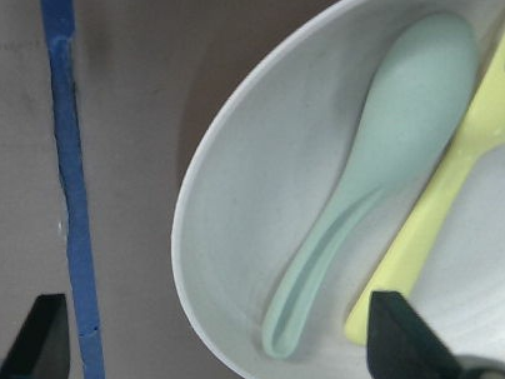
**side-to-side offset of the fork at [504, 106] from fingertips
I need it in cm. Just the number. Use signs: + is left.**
-9.6

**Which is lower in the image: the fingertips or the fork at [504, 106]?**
the fingertips

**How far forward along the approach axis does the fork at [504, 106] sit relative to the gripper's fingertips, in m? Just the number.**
0.048

